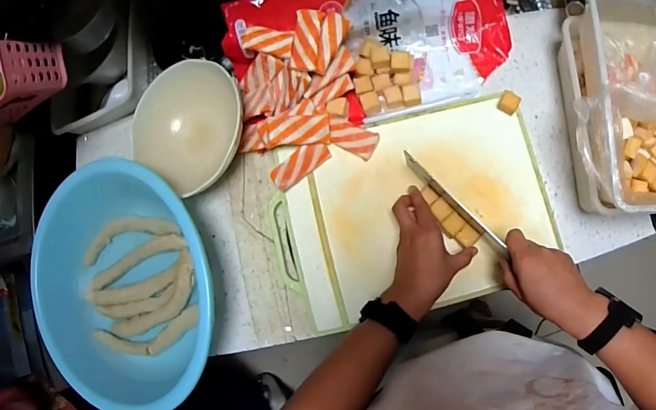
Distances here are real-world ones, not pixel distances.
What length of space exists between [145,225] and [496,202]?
1.713 ft

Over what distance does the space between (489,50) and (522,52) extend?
52mm

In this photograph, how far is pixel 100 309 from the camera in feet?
2.031

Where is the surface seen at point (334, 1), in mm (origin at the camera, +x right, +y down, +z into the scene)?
(-3, -275, 546)

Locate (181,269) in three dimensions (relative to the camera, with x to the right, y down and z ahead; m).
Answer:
(-0.212, 0.091, 0.585)

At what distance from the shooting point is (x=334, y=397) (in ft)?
1.306

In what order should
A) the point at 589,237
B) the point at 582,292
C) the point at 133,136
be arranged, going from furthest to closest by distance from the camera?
the point at 133,136, the point at 589,237, the point at 582,292

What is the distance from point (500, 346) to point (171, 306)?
44.7cm

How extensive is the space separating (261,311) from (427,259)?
0.260 meters

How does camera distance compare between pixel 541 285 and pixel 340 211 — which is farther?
pixel 340 211

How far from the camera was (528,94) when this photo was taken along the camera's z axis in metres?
0.566

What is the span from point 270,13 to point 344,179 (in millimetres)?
257

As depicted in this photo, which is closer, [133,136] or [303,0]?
[303,0]

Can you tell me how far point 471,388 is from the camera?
34.9 cm

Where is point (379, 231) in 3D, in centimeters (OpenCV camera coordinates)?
(6.7, 3.5, 56.9)

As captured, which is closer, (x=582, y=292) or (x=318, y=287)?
(x=582, y=292)

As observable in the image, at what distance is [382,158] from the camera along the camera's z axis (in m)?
0.581

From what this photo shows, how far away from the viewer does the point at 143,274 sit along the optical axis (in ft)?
1.997

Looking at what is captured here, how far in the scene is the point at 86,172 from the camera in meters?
0.643

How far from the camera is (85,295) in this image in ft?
2.062

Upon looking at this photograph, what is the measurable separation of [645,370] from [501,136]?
363 mm

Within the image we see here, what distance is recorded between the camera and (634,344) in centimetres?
33.8

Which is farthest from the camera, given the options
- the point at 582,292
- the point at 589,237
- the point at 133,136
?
the point at 133,136
